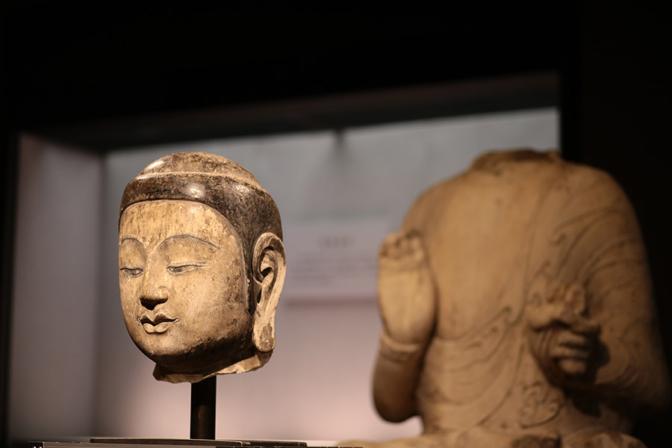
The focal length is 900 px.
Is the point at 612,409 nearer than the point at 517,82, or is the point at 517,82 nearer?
the point at 612,409

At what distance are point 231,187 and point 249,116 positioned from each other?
3184mm

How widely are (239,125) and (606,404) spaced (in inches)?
122

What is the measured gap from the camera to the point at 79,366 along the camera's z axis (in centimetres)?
560

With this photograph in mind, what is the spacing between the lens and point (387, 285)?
325 centimetres

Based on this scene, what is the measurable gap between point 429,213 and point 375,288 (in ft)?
5.49

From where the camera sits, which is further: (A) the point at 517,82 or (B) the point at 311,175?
(B) the point at 311,175

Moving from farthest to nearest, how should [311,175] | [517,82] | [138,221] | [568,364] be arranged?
1. [311,175]
2. [517,82]
3. [568,364]
4. [138,221]

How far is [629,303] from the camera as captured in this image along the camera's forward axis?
122 inches

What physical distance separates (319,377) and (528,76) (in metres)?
2.12

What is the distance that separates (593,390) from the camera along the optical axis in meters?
3.03

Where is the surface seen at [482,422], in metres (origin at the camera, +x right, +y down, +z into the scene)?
(0.52, 0.70, 3.18)

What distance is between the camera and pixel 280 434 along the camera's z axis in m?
5.23

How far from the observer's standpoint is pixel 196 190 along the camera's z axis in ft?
7.07

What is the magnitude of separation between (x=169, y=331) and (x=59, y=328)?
3801 millimetres

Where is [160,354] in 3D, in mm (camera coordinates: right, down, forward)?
(-416, 309, 2127)

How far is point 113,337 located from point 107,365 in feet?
0.57

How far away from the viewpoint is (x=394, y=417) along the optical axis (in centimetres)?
346

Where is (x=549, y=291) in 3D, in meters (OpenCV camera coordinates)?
(0.71, 0.23, 3.00)

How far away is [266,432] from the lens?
5.23m

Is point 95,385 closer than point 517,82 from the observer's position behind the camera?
No

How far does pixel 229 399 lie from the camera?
206 inches

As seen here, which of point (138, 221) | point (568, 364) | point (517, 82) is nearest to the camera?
point (138, 221)
